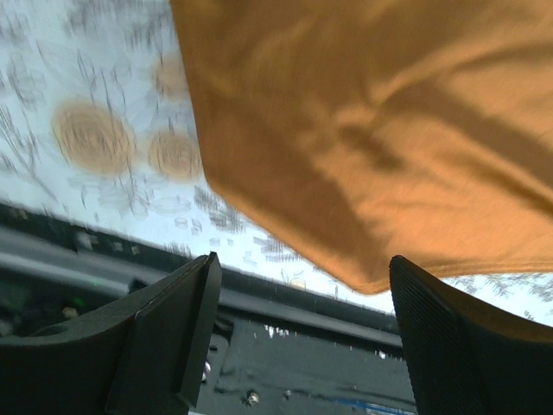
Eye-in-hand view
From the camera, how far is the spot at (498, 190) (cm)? 18.1 centimeters
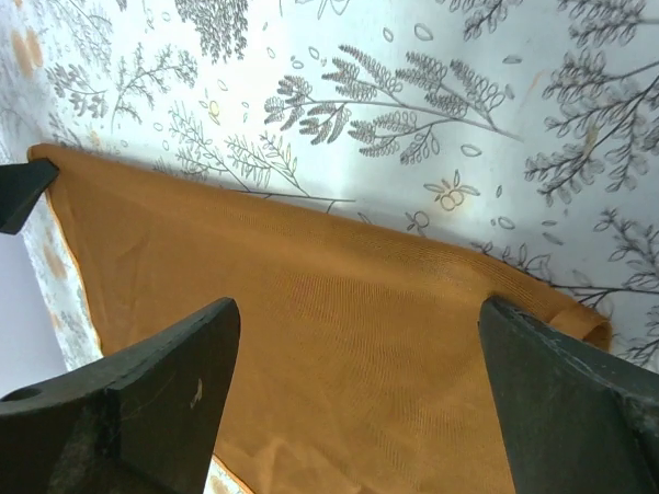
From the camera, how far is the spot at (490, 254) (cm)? 14.2 centimeters
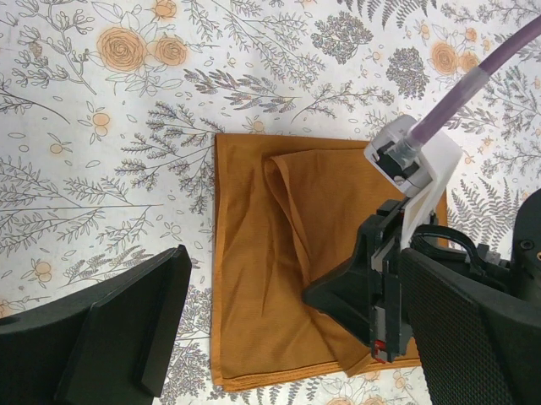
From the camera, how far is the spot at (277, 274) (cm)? 35.5 centimeters
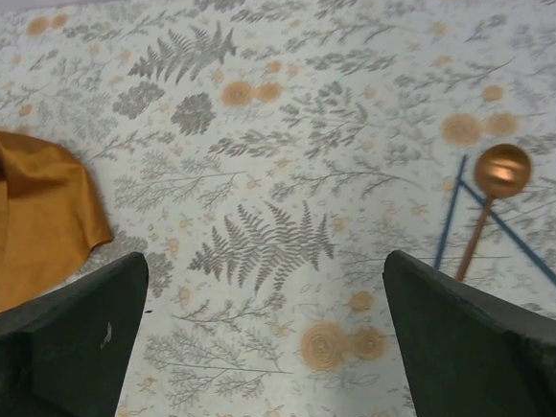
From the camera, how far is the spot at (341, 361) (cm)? 38.2 centimeters
